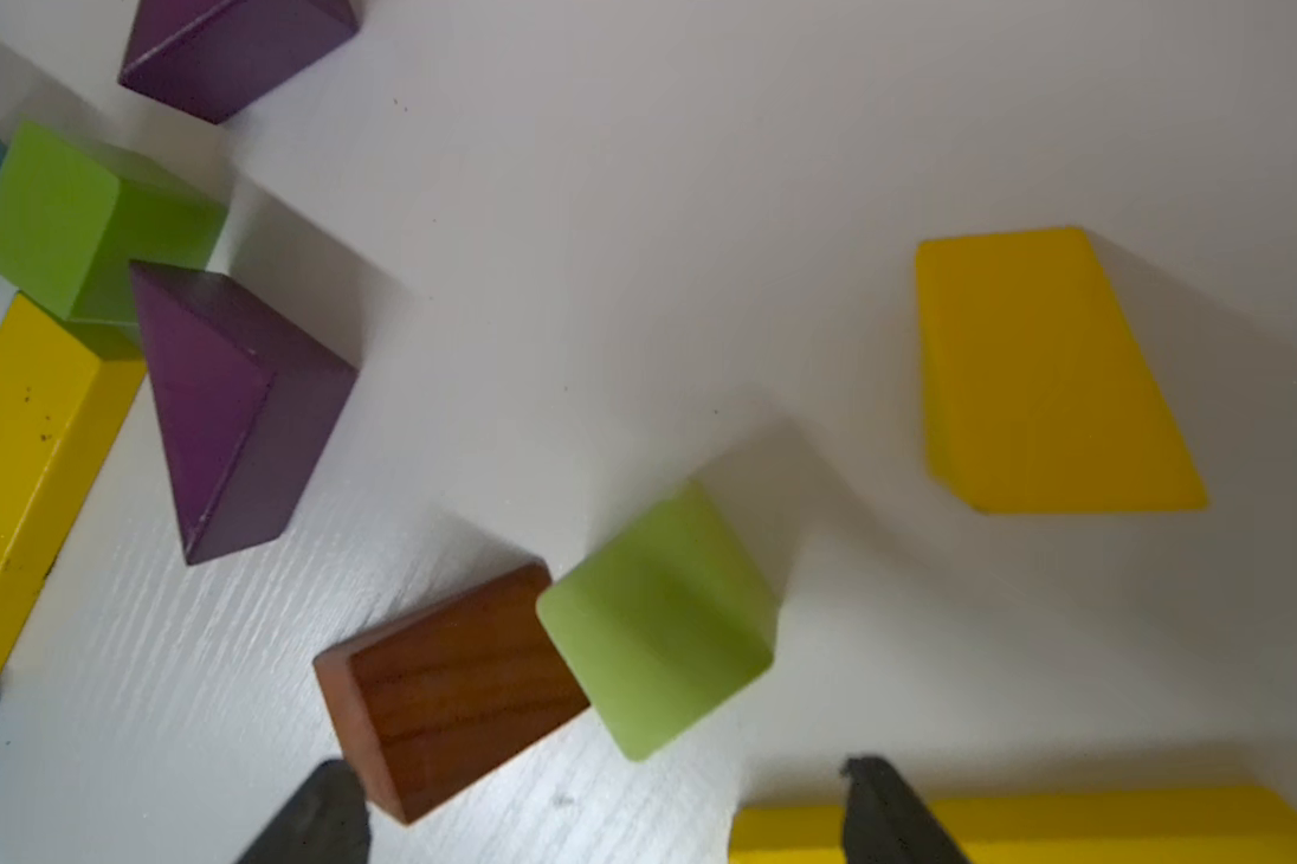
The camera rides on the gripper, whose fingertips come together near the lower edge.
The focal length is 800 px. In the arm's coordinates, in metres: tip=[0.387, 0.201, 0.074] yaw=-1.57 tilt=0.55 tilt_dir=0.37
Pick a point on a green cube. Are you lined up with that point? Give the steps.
Green cube: pixel (663, 616)
Where the gripper would land: (644, 698)
Error right in the picture ≈ 0.003 m
Error up in the picture ≈ 0.013 m
Picture right, in the arm's axes = (cos(yaw), sin(yaw)) = (cos(-1.57), sin(-1.57)) = (0.001, -1.000)
Picture up, in the arm's axes = (-sin(yaw), cos(yaw)) = (1.000, 0.001)
Move = error right × picture right + error up × picture up = 0.003 × (0.001, -1.000) + 0.013 × (1.000, 0.001) = (0.013, -0.003) m
Target = tip + move = (0.387, 0.201) + (0.013, -0.003) = (0.400, 0.198) m
Distance to move = √(0.013² + (-0.003)²) = 0.013 m
Lined up (within 0.02 m)? 0.013 < 0.02, so yes
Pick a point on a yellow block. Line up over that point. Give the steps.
Yellow block: pixel (56, 384)
Where the gripper would land: (644, 698)
Error right in the picture ≈ -0.138 m
Error up in the picture ≈ 0.049 m
Picture right, in the arm's axes = (cos(yaw), sin(yaw)) = (cos(-1.57), sin(-1.57)) = (0.001, -1.000)
Picture up, in the arm's axes = (-sin(yaw), cos(yaw)) = (1.000, 0.001)
Move = error right × picture right + error up × picture up = -0.138 × (0.001, -1.000) + 0.049 × (1.000, 0.001) = (0.049, 0.138) m
Target = tip + move = (0.387, 0.201) + (0.049, 0.138) = (0.436, 0.339) m
Distance to move = √(0.049² + 0.138²) = 0.146 m
Lined up to begin with (within 0.02 m)? 0.146 ≥ 0.02, so no
